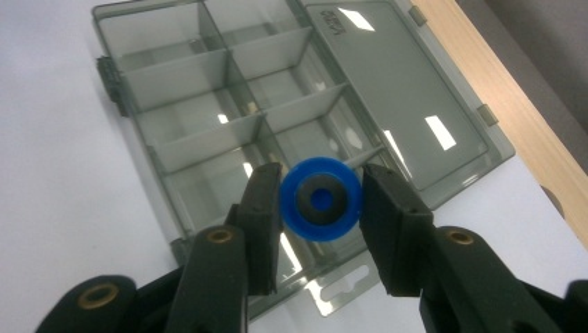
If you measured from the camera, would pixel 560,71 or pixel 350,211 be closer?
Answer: Pixel 350,211.
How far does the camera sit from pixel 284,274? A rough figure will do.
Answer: About 7 inches.
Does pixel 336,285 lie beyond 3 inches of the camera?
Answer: Yes.
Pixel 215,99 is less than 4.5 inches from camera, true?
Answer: No.
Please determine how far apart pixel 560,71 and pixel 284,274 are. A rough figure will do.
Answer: About 74 inches.
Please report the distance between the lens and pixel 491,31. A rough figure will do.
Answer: About 56 inches.
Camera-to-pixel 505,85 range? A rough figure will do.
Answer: About 13 inches.
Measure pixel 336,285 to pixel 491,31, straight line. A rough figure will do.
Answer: About 67 inches.
